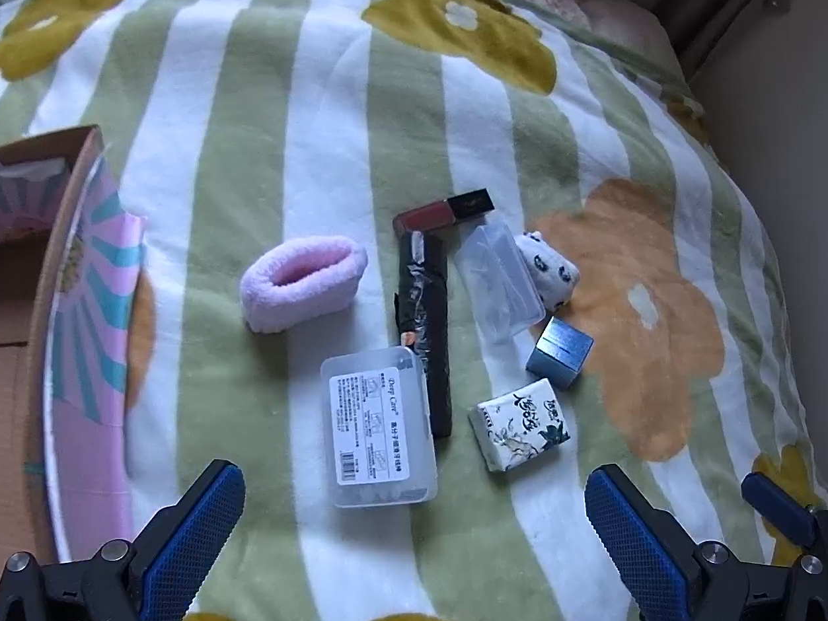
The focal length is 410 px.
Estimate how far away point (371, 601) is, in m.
0.20
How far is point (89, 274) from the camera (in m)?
0.17
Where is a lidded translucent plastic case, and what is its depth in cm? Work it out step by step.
Location: (380, 433)
Edges: (368, 351), (387, 505)
Size in pixels = √((387 − 368)² + (505 − 351)²) = 155 px
Real size ≈ 8.6 cm
Distance from the camera = focal length × real size ÷ size in pixels = 410 × 8.6 ÷ 155 = 22.7 cm
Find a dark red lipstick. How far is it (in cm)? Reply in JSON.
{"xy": [443, 212], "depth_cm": 30.5}
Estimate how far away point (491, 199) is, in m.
0.34
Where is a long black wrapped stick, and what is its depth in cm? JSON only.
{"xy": [430, 336], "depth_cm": 27.4}
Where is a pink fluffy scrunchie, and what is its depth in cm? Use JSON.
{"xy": [302, 281], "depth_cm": 21.9}
